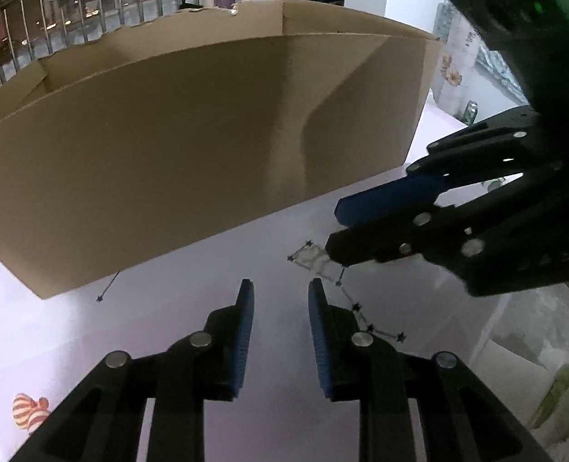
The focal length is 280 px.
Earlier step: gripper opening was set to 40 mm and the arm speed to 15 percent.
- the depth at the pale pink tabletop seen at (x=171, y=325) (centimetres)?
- 12.9 cm
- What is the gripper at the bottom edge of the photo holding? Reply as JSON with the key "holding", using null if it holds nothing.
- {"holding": null}
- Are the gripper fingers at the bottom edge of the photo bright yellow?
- No, they're black
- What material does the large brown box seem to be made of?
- Cardboard
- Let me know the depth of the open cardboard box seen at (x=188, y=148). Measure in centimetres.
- 11.5 cm
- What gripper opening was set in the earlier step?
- 40 mm
